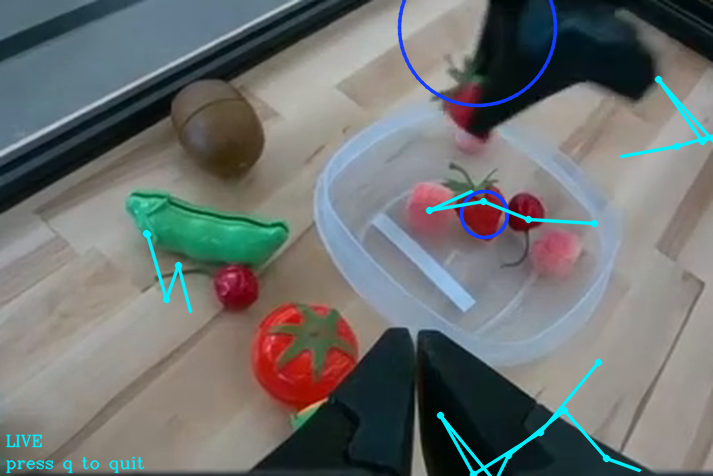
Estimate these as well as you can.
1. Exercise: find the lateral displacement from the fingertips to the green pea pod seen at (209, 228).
0.097 m left
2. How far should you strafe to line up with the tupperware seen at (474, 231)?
0.062 m right
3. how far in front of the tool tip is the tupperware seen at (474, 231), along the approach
0.265 m
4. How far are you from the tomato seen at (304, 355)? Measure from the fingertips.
0.171 m
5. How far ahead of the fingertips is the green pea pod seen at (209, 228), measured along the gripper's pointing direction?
0.214 m
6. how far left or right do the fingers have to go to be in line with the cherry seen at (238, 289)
0.079 m left
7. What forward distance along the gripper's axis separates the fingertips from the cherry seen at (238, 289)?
0.196 m
